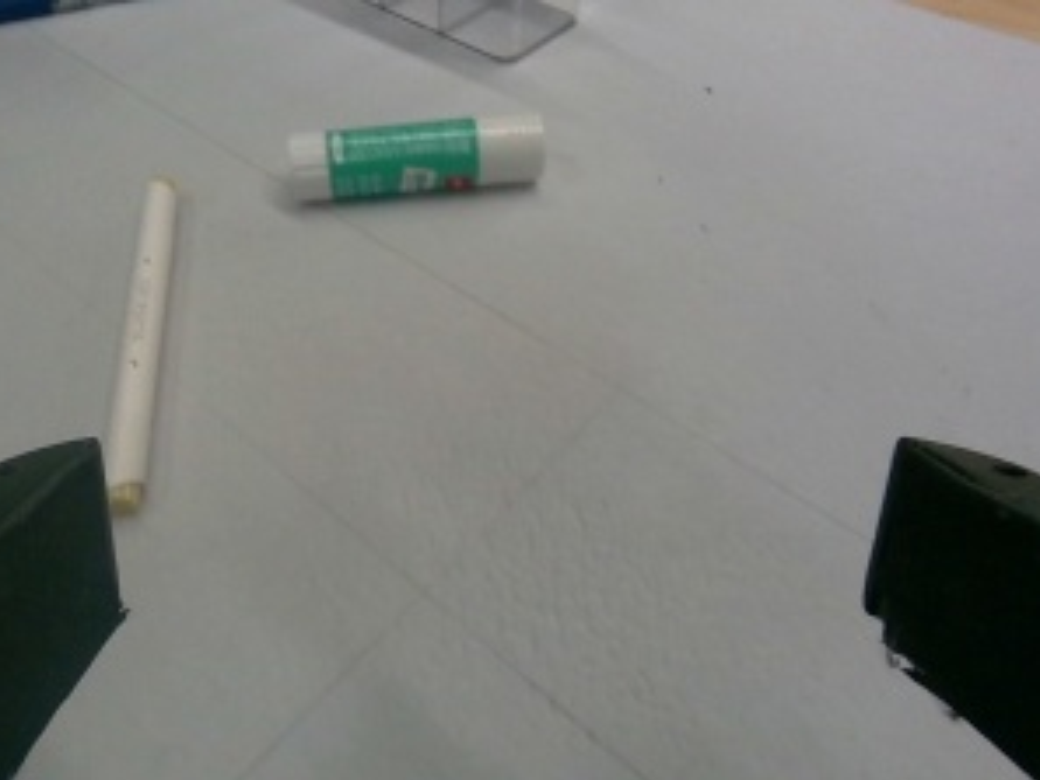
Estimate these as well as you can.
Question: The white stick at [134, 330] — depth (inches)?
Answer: 9.7

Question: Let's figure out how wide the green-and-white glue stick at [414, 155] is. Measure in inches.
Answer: 1.0

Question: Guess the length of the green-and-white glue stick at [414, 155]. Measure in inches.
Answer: 3.9

